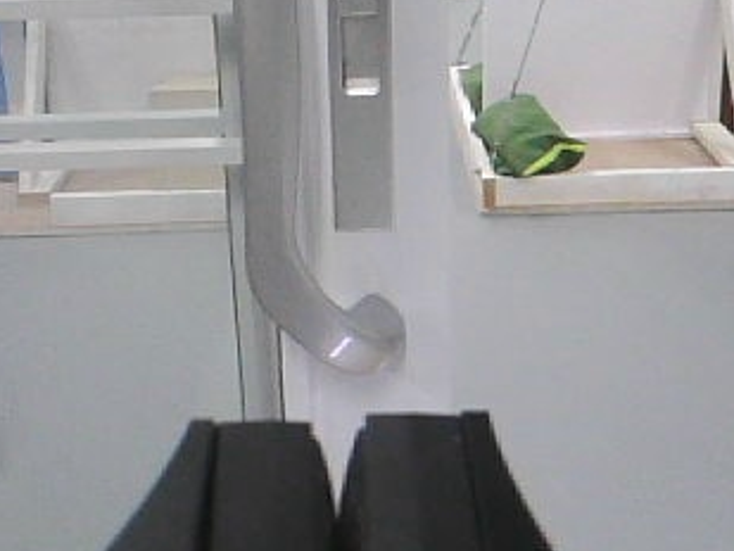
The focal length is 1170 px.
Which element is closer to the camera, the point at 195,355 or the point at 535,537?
the point at 535,537

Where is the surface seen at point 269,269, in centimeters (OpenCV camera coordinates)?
(-4.1, -0.2, 49.7)

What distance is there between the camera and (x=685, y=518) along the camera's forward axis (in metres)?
1.67

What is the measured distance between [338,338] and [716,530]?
1.28 m

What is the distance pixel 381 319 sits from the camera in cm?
52.3

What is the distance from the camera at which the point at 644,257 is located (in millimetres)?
2506

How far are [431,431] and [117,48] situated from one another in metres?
0.44

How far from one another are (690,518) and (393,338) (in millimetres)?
1258

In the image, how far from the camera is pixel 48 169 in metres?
0.53

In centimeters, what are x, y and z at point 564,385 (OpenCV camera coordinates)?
(33.3, 18.6, 201.7)

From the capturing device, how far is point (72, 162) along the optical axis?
531 mm

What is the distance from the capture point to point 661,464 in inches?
70.52

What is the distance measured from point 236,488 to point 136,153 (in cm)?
44.5

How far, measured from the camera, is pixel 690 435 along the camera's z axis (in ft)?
6.12

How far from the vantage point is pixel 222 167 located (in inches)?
20.41

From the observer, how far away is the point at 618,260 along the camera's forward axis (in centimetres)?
249.6

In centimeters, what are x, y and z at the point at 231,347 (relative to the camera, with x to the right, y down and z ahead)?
(-7.1, 3.8, 61.1)

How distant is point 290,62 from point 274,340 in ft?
0.50

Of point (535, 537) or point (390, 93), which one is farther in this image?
point (390, 93)

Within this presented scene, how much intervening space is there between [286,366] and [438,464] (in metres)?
0.46
